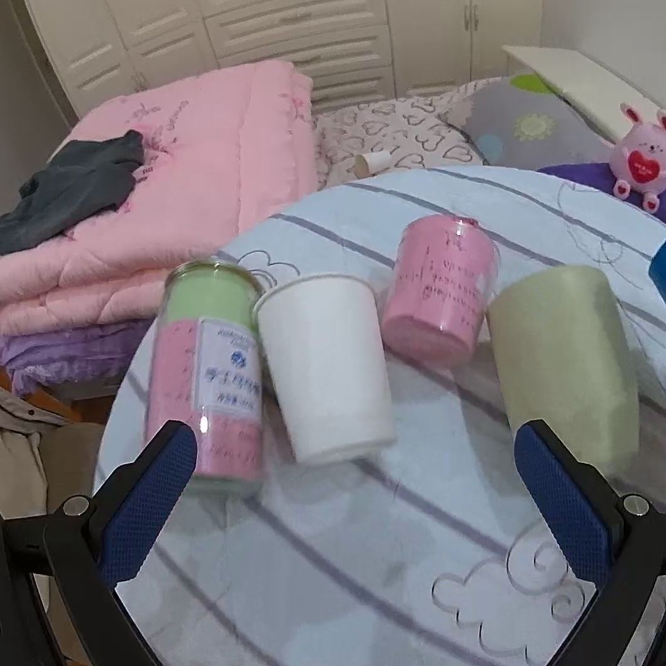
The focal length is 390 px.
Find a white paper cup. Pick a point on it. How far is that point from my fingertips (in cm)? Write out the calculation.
Where the fingertips would meet: pixel (352, 412), depth: about 13.1 cm
White paper cup: pixel (317, 322), depth: about 18.8 cm
Ahead = object depth - fingertip depth = 18.8 - 13.1 = 5.7 cm
Right of the fingertips: about -1.7 cm
Down from the fingertips: about -2.9 cm
Total distance = sqrt(ahead^2 + right^2 + down^2) = sqrt(5.7^2 + (-1.7)^2 + (-2.9)^2) = 6.6 cm
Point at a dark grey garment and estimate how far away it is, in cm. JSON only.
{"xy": [88, 179], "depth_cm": 66.3}
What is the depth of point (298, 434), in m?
0.175
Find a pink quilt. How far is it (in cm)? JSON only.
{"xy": [227, 136], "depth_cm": 80.6}
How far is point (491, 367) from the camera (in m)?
0.227
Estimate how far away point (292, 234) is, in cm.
31.3
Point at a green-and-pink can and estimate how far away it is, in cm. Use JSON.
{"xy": [206, 359], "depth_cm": 18.5}
